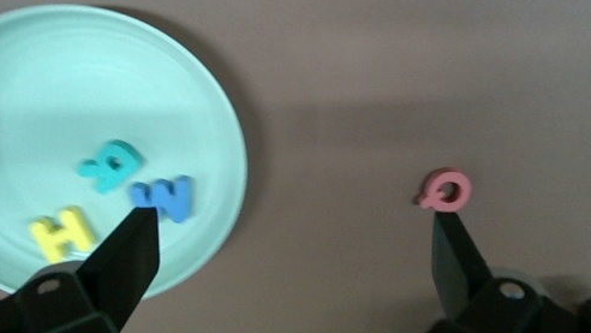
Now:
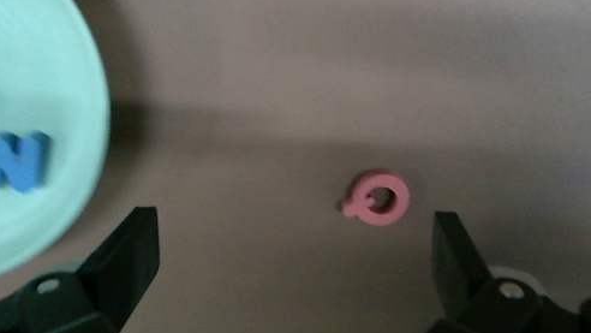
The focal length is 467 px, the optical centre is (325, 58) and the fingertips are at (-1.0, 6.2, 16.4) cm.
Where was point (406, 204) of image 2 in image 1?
[469, 192]
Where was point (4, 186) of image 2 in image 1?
[164, 220]
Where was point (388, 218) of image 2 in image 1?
[456, 204]
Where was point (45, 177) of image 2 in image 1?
[193, 208]
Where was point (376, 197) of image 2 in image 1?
[444, 190]
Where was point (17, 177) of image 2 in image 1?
[174, 211]
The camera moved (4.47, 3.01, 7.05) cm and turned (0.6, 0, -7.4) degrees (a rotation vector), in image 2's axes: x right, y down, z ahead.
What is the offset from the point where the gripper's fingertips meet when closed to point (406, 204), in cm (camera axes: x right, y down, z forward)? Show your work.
Same point in image 1: (469, 192)
Lens distortion: small
Corrected for the turn = (469, 192) rotated by (-0.6, 0, 7.4) degrees = (451, 215)
Parallax in x = 451 - 406 = 45 px
Pixels from centre = 451 - 325 = 126 px
Depth = (focal length * move right - pixels from centre * move ahead) / parallax = (467 * 4.47 - 126 * 7.05) / 45 = (2087.49 - 888.3) / 45 = 1199.19 / 45 = 26.6 cm
Right of the camera = (x - centre x) * depth / focal length = (406 - 325) * 26.6 / 467 = 4.6 cm
Down from the camera = (y - centre y) * depth / focal length = (204 - 58) * 26.6 / 467 = 8.3 cm
From the fingertips = (right, down, depth) - fingertips = (4.6, 8.3, 26.6) - (-1.0, 6.2, 16.4) = (5.6, 2.1, 10.2) cm
If I closed now, would that point be between the fingertips? no
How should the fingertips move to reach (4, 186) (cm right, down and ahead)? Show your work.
Same point in image 1: (164, 220)
Lens distortion: small
Corrected for the turn = (164, 220) rotated by (-0.6, 0, 7.4) degrees = (144, 203)
Parallax in x = 144 - 4 = 140 px
Pixels from centre = 144 - 325 = -181 px
Depth = (focal length * move right - pixels from centre * move ahead) / parallax = (467 * 4.47 - (-181) * 7.05) / 140 = (2087.49 - (-1276.05)) / 140 = 3363.54 / 140 = 24.0 cm
Right of the camera ≈ -16.7 cm
Down from the camera ≈ 6.7 cm
From the fingertips = (right, down, depth) - fingertips = (-16.7, 6.7, 24.0) - (-1.0, 6.2, 16.4) = (-15.7, 0.5, 7.6) cm
If I closed now, would that point be between the fingertips? no
